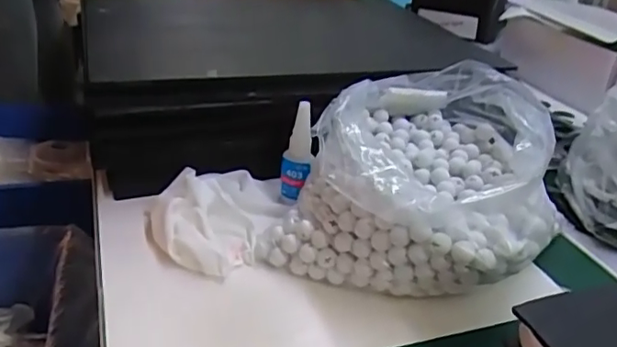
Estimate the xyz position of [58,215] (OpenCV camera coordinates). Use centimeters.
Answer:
(-43.6, 7.3, 97.8)

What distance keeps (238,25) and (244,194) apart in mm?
267

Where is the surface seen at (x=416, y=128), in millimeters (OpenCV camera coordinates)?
(115, -49, 600)

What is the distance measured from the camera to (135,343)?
1.469 feet

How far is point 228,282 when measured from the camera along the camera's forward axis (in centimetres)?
47.2

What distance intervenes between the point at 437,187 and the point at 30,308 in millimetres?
800

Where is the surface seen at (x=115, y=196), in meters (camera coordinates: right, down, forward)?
(-0.192, 0.023, 0.558)

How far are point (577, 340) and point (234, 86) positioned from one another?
15.04 inches

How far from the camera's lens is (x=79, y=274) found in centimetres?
87.8

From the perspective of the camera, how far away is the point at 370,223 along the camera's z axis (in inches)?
17.42

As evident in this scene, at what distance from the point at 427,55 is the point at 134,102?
508mm

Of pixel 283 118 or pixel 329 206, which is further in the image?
pixel 283 118

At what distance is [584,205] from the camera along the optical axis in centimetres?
58.1

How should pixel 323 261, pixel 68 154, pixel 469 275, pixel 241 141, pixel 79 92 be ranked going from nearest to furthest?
pixel 469 275 → pixel 323 261 → pixel 79 92 → pixel 241 141 → pixel 68 154

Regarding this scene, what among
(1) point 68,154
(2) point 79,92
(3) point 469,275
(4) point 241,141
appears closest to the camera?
(3) point 469,275

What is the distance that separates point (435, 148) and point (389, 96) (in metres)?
0.079

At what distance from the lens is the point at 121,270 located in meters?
0.490

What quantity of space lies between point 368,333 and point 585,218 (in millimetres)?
285

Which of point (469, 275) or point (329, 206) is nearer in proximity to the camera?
point (469, 275)

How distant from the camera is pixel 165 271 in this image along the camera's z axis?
1.583 ft

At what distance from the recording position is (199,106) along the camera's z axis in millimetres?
551

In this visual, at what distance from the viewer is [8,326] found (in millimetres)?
941

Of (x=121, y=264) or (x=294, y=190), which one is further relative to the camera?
(x=294, y=190)
